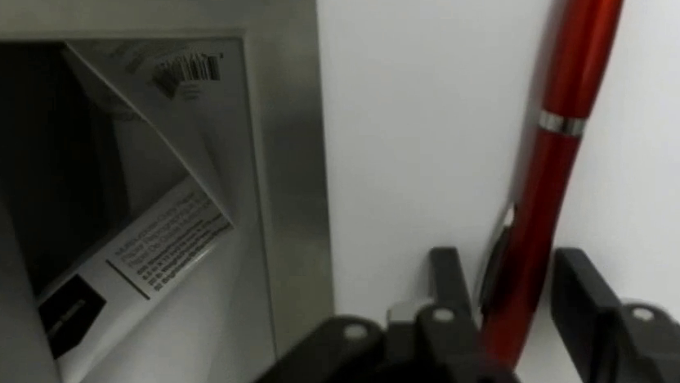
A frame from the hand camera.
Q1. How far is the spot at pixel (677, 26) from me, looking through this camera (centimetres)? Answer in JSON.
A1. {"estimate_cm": 14}

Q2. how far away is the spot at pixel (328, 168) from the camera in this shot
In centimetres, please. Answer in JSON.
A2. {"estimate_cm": 16}

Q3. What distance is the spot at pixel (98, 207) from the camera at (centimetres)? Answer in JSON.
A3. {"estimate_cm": 41}

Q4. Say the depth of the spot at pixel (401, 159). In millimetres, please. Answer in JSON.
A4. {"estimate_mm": 158}

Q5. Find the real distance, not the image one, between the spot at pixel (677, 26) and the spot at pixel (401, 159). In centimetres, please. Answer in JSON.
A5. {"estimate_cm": 7}

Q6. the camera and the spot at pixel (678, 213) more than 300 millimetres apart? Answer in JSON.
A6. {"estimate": false}

